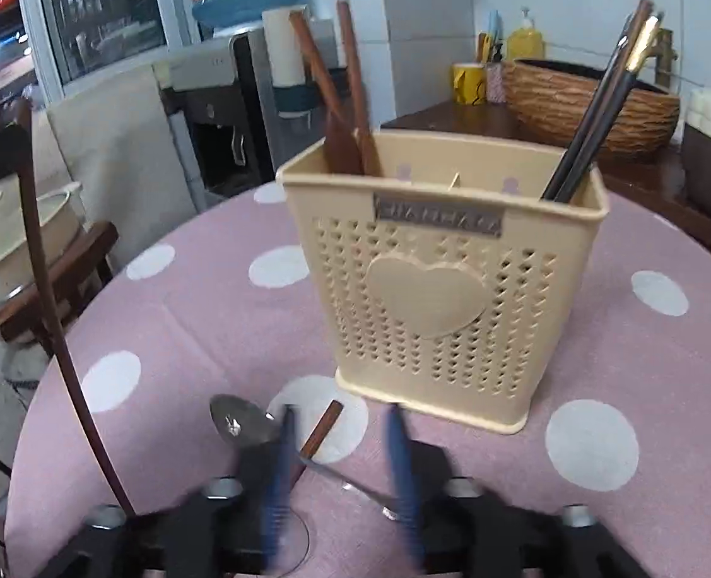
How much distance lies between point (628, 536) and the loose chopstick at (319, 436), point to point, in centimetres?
20.7

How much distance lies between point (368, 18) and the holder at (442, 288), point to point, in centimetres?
81.0

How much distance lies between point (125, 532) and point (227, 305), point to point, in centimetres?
30.8

